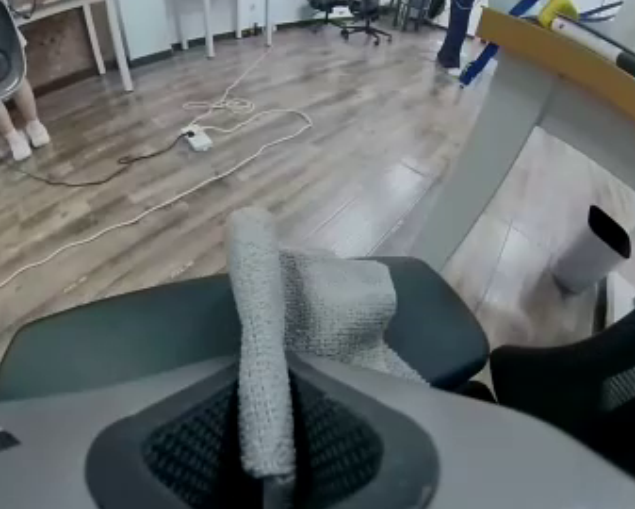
Question: Is it pixel <102, 242> or the grey cloth seen at <277, 313> that's closer to the camera? Answer in a sentence.
Answer: The grey cloth seen at <277, 313> is nearer.

Question: Please report the distance between the lens and pixel <31, 364>. Tell me briefly.
Answer: About 86 millimetres.

Question: what depth is pixel <257, 14> at
Answer in a sentence.
Answer: That's 2499 millimetres.

Question: Which one is closer up, pixel <441, 168> or pixel <289, 240>? Tell me briefly.
Answer: pixel <289, 240>

